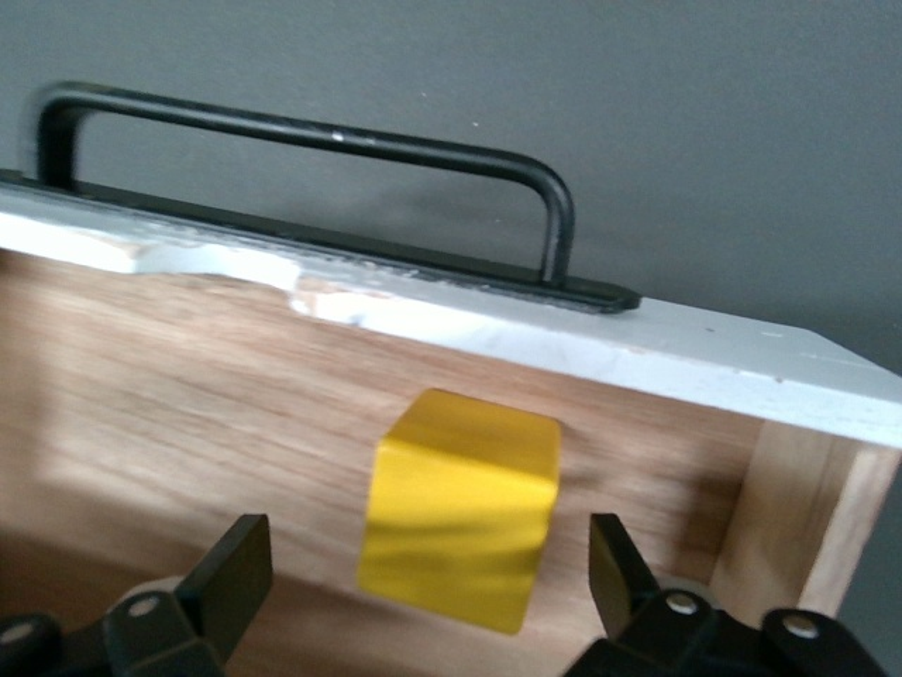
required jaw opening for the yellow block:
2 inches
